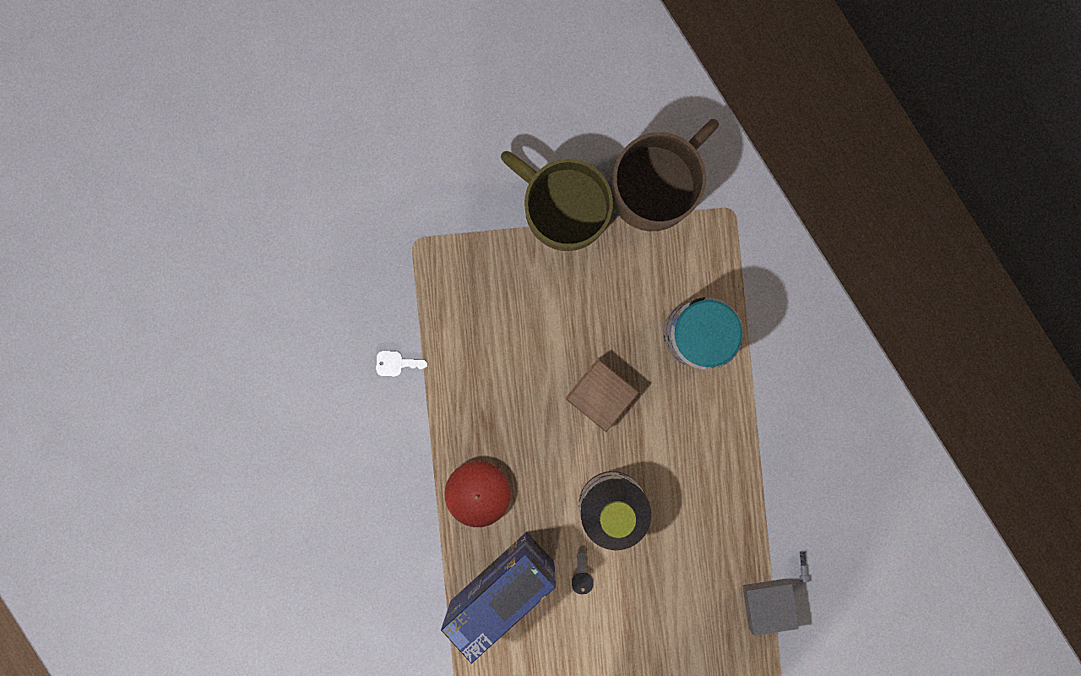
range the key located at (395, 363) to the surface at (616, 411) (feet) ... 0.7
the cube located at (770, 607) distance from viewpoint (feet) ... 5.9
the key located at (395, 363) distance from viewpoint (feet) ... 6.0
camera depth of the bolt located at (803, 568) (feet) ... 6.0
